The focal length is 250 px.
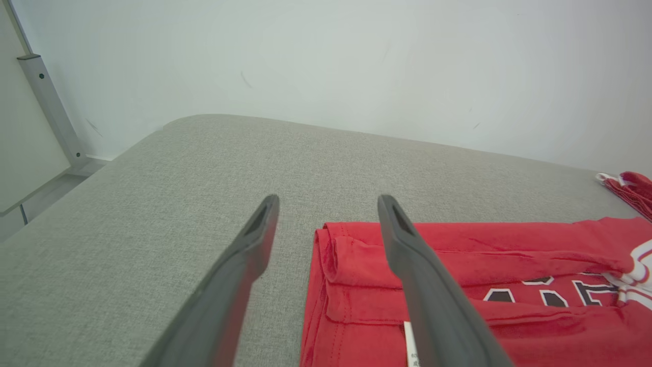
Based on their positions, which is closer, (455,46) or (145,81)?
(455,46)

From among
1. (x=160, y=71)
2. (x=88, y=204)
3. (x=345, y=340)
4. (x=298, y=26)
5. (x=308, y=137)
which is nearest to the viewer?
(x=345, y=340)

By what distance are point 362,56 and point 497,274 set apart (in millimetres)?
467

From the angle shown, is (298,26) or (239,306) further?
(298,26)

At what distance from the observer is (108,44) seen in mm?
533

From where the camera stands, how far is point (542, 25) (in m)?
0.47

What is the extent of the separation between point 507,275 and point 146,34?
29.19 inches

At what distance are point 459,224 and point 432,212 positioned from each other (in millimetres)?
29

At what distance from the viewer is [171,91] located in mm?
583

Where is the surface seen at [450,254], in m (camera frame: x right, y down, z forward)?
(0.111, 0.069, 0.215)

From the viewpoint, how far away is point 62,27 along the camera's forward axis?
0.52 m

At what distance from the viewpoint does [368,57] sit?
521mm

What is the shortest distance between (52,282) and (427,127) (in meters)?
0.65

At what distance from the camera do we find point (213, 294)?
2.41 inches

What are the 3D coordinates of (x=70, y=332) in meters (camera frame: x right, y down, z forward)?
(-0.164, 0.101, 0.148)

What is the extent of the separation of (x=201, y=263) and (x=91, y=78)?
2.235 feet

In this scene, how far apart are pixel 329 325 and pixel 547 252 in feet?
0.70

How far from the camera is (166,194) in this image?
251 mm

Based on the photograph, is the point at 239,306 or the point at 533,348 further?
the point at 533,348

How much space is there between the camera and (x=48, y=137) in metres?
0.57

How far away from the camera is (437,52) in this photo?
50.7 cm

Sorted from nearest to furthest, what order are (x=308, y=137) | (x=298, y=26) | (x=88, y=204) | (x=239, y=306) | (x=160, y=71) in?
(x=239, y=306) → (x=88, y=204) → (x=308, y=137) → (x=298, y=26) → (x=160, y=71)

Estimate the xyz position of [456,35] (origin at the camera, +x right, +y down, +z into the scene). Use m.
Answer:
(0.269, -0.286, 0.488)
